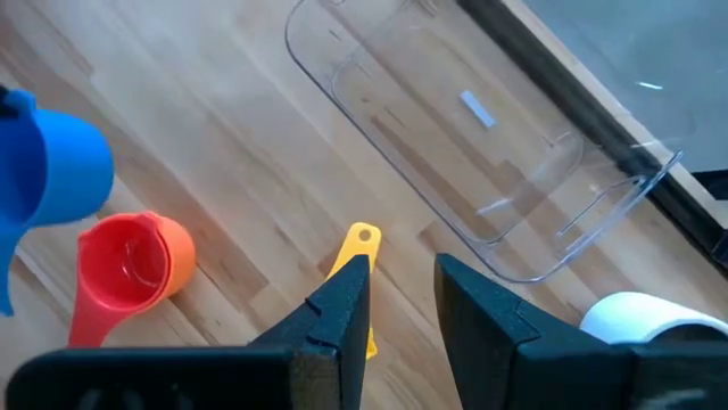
Prompt: To make the handle at x=362, y=240 bump the orange cup at x=138, y=248 by a sideways shove, should the shove go rightward or leftward, as the camera sees it?
Response: Leftward

Prompt: If a sideways scanning beam hits the orange cup at x=138, y=248 after the handle at x=362, y=240, is it travelling toward the left or right?
Response: Left

